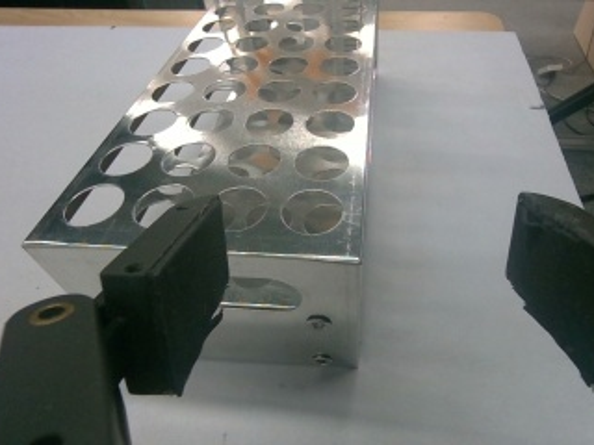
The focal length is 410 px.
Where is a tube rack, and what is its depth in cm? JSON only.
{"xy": [253, 139], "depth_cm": 15.2}
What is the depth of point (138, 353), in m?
0.07
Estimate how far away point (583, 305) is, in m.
0.08
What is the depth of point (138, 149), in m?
0.15
